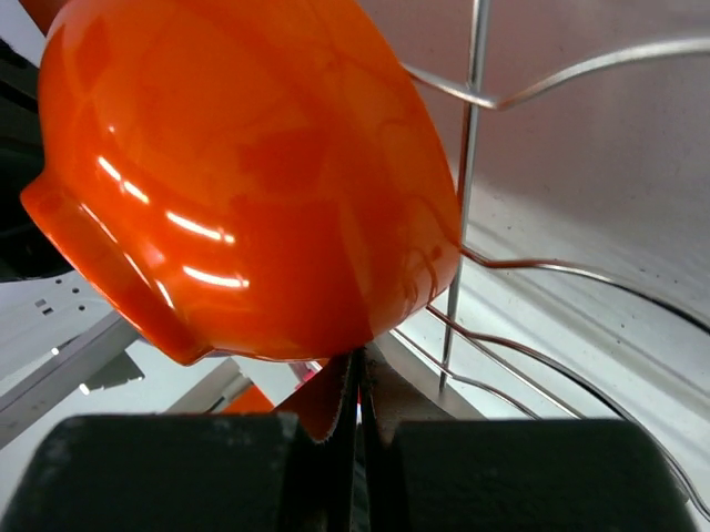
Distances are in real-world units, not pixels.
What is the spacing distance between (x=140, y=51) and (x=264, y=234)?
39 mm

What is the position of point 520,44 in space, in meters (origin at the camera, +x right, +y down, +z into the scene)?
(0.040, -0.058, 0.109)

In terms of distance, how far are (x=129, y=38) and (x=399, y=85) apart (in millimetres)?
49

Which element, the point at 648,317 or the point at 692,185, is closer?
the point at 692,185

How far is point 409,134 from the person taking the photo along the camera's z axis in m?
0.084

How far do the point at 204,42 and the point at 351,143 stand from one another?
0.030 m

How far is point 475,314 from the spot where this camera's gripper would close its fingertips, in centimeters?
9.8

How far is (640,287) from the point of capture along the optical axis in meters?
0.133

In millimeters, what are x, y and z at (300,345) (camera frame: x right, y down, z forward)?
(-15, 17, 103)

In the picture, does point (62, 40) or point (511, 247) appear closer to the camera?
point (62, 40)

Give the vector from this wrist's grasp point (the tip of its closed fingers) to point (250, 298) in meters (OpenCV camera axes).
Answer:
(-0.023, -0.012, -0.057)

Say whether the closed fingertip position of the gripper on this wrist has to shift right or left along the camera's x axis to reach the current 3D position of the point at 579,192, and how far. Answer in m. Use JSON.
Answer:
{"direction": "right", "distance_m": 0.064}

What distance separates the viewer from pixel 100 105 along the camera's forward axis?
81 mm

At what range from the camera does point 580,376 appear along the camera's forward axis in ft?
0.629

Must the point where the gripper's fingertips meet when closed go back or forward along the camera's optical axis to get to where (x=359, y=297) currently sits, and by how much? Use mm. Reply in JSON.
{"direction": "back", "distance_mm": 53}

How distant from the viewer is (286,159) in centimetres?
8.0

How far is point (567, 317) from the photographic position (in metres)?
0.171

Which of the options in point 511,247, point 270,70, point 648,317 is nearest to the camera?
point 270,70

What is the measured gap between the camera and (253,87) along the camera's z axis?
76mm

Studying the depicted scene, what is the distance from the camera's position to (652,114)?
0.317 feet

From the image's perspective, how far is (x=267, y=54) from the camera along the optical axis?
0.075 metres

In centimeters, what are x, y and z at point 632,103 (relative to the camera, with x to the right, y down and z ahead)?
(6.1, -3.9, 9.8)

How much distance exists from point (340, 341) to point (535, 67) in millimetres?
85

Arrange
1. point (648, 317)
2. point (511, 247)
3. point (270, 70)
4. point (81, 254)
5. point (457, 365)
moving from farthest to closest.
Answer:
1. point (457, 365)
2. point (511, 247)
3. point (648, 317)
4. point (81, 254)
5. point (270, 70)

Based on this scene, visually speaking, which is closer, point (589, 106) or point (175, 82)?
point (175, 82)

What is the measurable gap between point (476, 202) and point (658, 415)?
0.110 metres

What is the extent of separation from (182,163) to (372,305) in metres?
0.049
